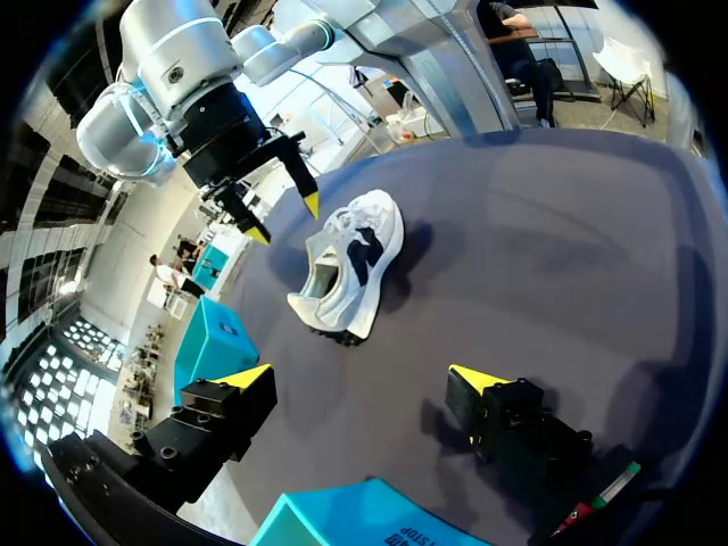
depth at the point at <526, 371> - 8 in
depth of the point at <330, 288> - 15 in
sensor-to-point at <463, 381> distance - 4 in
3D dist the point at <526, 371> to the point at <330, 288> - 12 in
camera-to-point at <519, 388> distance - 3 in
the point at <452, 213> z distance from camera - 14 in
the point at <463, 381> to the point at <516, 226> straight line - 11 in
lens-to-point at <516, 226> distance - 11 in
